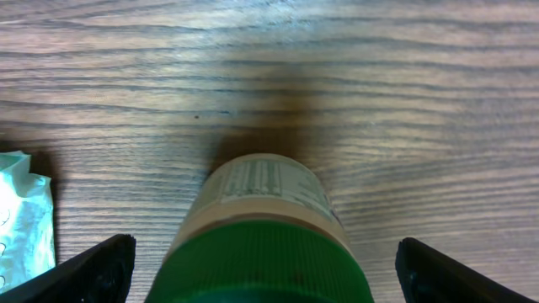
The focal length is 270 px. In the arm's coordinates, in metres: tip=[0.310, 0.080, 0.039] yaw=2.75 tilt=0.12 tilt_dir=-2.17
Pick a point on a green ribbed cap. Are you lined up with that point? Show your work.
Green ribbed cap: pixel (255, 261)
Where the gripper would land: (265, 190)
Gap right in the image ≈ -0.003 m
Gap up in the image ≈ 0.019 m (measured parallel to the ground, though from here the point appears below the landing spot)
Image right, in the arm's axes = (cos(yaw), sin(yaw)) = (cos(2.75), sin(2.75)) = (-0.924, 0.382)
Image up, in the arm's axes = (-sin(yaw), cos(yaw)) = (-0.382, -0.924)
Move = gap right * image right + gap up * image up = -0.003 * (-0.924, 0.382) + 0.019 * (-0.382, -0.924) = (-0.004, -0.019) m
Target = tip + move = (0.310, 0.080) + (-0.004, -0.019) = (0.306, 0.061) m
Distance to move = sqrt((-0.004)^2 + (-0.019)^2) = 0.019 m
Lined up (within 0.02 m)? 0.019 < 0.02, so yes
